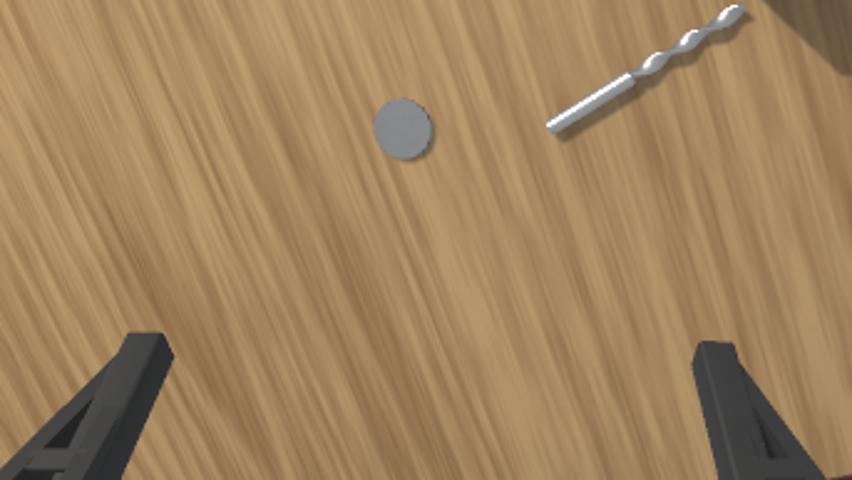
I need to move sideways to line up with the drill bit at <642, 70>, and the move is 0.054 metres to the right.
The horizontal offset in the image from the tool tip to the coin at <403, 128> is 0.023 metres to the left.
With respect to the gripper tips, the lateral displacement of pixel <729, 294> is 0.086 metres to the right.
Along the tool axis, the drill bit at <642, 70> sits beyond the tool tip by 0.119 metres.
